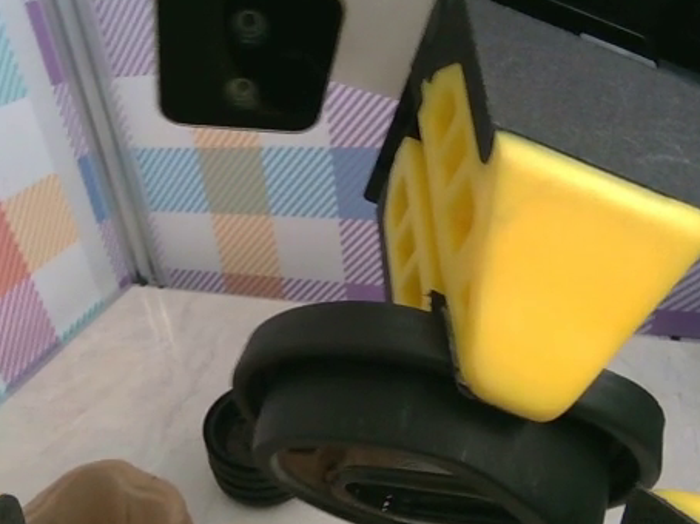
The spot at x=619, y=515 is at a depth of seventeen inches.
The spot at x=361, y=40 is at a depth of six inches.
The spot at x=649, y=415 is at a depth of four inches.
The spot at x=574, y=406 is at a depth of four inches.
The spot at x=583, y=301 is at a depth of three inches.
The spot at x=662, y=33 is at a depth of five inches.
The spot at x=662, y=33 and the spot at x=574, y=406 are three inches apart.
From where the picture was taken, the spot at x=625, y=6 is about five inches away.
